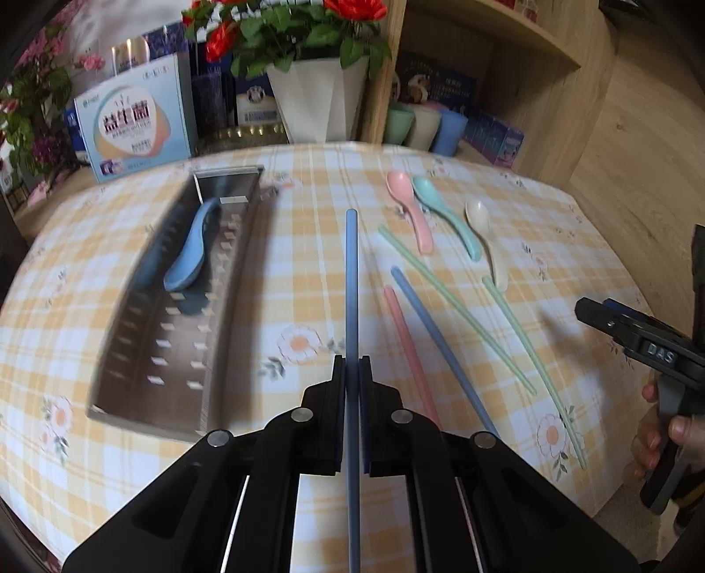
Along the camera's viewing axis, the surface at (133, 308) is 163 mm out.
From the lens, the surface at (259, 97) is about 507 mm away.
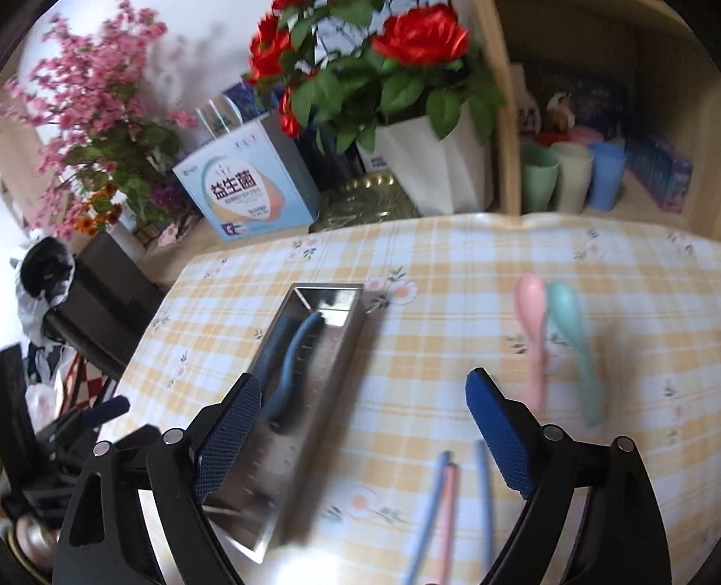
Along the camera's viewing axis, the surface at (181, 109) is 647 mm out.
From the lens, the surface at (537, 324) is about 237 mm away.
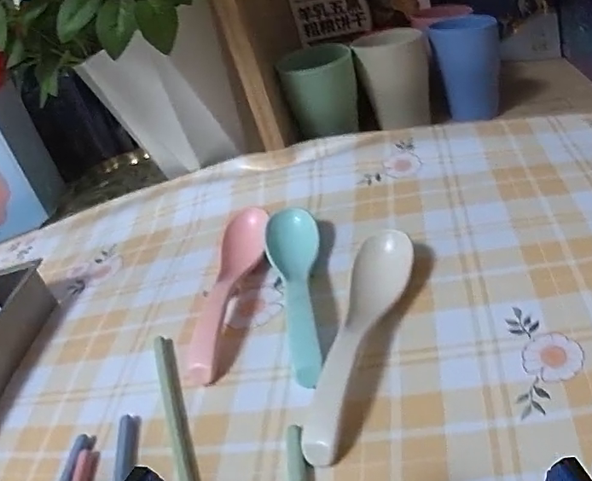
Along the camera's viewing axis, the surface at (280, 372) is 267 mm out.
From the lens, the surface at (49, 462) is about 260 mm away.
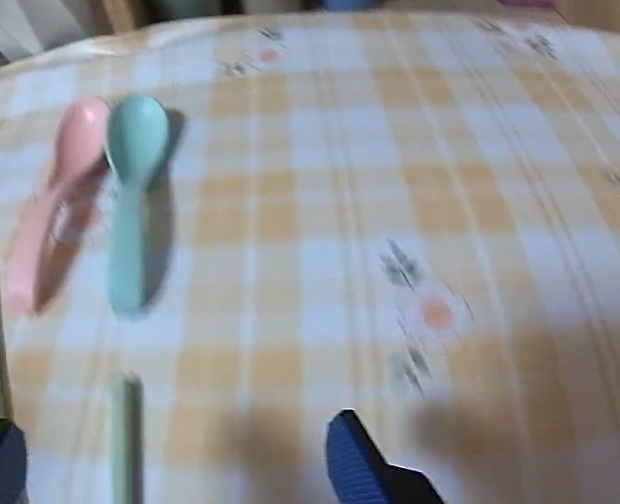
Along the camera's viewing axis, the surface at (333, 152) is 276 mm out.
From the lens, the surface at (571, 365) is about 188 mm away.
